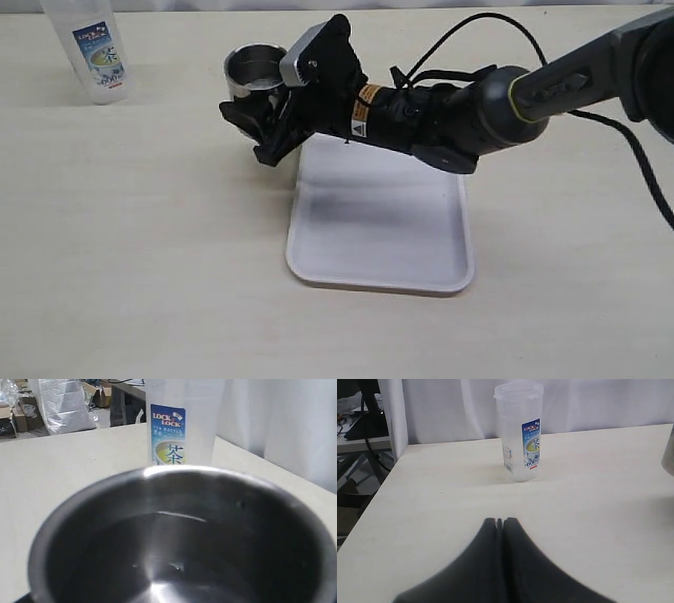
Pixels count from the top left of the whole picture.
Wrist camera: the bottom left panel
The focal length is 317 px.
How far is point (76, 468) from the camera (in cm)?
47.5
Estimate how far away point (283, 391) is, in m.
0.461
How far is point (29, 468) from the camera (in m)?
0.468
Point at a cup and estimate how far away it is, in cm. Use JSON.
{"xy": [184, 415], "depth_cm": 30.8}
